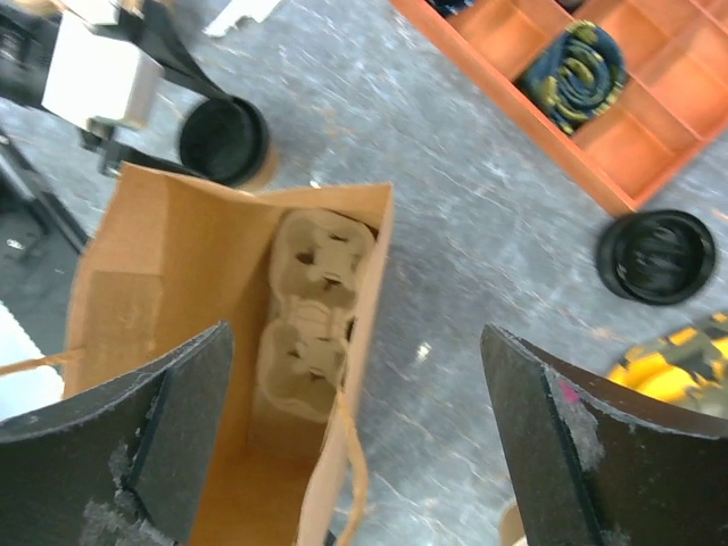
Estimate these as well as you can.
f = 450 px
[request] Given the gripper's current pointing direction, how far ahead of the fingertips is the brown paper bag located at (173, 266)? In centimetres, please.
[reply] about 8.9 cm
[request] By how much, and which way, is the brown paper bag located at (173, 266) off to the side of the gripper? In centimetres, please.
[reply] left 10.6 cm
